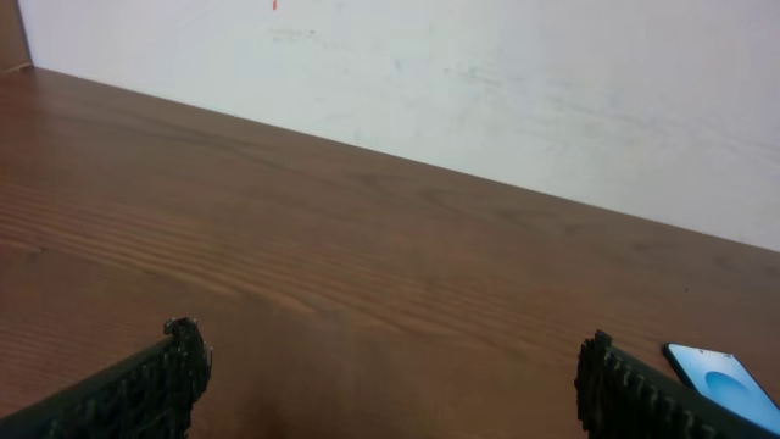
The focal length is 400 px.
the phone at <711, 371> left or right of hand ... Right.
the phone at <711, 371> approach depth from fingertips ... 18.9 cm.
